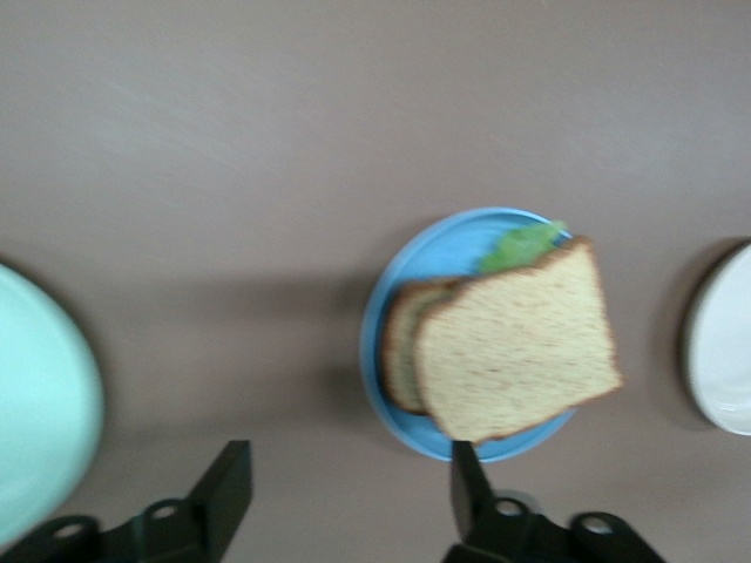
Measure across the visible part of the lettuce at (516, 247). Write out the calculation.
Real span ≈ 6.4 cm
Edges: (482, 256), (568, 235)
Apparent span = √((568 - 482)² + (256 - 235)²) = 89 px
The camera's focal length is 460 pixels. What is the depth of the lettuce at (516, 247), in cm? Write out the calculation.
Distance = focal length × real span / apparent span = 460 × 6.4 / 89 = 33.1 cm
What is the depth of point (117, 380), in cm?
29.8
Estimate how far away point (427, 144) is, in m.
0.33
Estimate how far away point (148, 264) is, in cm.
29.1
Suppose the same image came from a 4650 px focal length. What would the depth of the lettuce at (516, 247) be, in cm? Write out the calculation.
Distance = focal length × real span / apparent span = 4650 × 6.4 / 89 = 334.4 cm
